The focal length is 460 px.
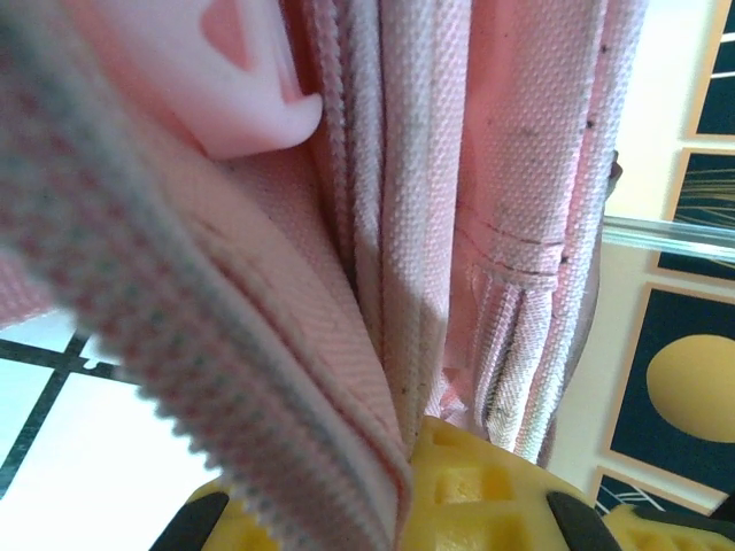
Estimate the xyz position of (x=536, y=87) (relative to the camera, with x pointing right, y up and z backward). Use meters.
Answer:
(0.028, 0.031, -0.074)

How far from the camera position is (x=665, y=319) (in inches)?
32.11

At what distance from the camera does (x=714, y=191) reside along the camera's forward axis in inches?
28.34

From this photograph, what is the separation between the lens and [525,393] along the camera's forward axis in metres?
0.10

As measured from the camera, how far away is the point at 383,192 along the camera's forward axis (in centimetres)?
7.6

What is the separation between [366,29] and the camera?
2.55 inches

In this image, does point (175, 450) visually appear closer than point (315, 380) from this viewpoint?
No

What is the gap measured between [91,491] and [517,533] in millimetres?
116

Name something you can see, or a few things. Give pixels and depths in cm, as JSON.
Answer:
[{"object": "ribbed pale strip", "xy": [173, 346], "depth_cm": 5.0}]

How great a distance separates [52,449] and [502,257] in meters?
0.12

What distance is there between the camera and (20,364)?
3.96 inches

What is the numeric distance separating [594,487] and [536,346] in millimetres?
828

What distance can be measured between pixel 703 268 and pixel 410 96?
3.188 feet

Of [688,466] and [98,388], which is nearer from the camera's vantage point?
[98,388]

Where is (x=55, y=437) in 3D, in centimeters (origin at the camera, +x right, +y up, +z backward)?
(-7.6, -3.9, -11.1)

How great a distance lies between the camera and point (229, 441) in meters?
0.05

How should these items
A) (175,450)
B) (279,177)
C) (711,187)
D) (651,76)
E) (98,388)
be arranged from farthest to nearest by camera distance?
(711,187) → (651,76) → (175,450) → (98,388) → (279,177)

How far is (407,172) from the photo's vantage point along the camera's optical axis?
7.2 centimetres
